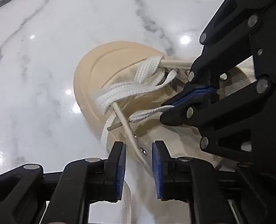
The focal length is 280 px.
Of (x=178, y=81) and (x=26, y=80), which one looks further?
(x=26, y=80)

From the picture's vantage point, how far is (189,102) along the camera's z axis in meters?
0.181

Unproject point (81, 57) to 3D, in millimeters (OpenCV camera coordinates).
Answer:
(-71, -68, 340)

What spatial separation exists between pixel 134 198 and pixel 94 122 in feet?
0.253

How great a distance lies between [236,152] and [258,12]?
0.251ft

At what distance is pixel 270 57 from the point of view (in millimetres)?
124

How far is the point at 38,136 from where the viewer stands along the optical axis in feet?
0.954

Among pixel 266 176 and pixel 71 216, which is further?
pixel 266 176

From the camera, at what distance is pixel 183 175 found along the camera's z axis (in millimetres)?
113

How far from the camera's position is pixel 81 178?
9.9 centimetres

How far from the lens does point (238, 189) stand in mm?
96

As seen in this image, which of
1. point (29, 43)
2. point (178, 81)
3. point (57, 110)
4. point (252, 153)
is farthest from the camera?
point (29, 43)

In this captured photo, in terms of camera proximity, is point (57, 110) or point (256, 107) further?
point (57, 110)

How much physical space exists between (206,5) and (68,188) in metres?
0.352

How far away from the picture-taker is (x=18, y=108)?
310 millimetres

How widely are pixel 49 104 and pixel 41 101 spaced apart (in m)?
0.012

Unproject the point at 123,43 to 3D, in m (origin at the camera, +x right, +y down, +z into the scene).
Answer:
(-0.014, -0.067, 0.270)

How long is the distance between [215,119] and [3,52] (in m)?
0.322

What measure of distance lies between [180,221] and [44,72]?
9.19 inches

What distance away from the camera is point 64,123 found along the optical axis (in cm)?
29.6

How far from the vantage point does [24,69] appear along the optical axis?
33.8 centimetres

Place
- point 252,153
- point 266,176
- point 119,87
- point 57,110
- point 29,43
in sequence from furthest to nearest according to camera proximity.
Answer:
point 29,43 → point 57,110 → point 119,87 → point 252,153 → point 266,176

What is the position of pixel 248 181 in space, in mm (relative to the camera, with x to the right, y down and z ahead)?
(38, 25, 91)
